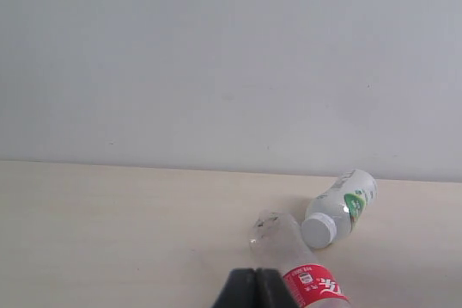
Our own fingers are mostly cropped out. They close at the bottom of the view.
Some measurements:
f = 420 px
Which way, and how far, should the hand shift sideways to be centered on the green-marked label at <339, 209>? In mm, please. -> right 106
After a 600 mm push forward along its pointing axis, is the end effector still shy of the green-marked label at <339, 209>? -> no
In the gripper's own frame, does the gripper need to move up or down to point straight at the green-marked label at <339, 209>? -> down
